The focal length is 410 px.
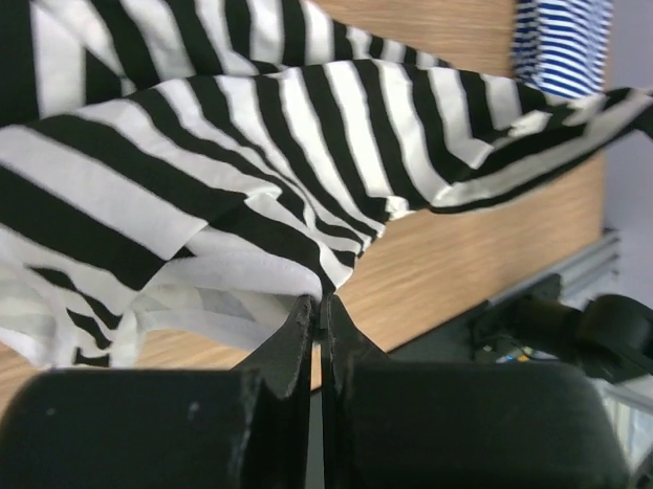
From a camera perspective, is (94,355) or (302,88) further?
(302,88)

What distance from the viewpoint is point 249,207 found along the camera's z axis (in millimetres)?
191

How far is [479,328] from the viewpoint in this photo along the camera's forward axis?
469 millimetres

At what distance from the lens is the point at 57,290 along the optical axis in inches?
6.99

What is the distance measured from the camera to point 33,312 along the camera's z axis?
188mm

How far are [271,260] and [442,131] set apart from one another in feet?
0.656

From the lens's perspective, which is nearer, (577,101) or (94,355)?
(94,355)

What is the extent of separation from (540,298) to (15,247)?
0.533m

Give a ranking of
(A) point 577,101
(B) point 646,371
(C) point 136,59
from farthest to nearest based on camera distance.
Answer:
(B) point 646,371 → (A) point 577,101 → (C) point 136,59

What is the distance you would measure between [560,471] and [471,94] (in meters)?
0.310

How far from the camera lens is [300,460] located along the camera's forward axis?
0.061m

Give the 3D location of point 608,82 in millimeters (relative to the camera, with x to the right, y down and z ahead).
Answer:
(426, -245, 614)

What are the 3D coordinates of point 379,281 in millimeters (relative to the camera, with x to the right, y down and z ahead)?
(49, 34, 380)

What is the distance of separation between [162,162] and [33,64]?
78mm

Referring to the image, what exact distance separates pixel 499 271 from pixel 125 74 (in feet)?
1.427

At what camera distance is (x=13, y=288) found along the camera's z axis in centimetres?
18.3

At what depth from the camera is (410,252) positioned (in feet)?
1.305

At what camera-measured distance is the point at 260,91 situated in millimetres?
248

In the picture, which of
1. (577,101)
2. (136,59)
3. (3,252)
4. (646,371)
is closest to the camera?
(3,252)

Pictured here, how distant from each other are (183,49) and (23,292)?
0.149 m

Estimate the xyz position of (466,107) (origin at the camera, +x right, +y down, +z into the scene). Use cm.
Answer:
(10.2, -10.0, 29.9)

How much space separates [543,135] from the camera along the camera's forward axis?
29.2 cm

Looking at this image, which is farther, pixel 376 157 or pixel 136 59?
pixel 376 157
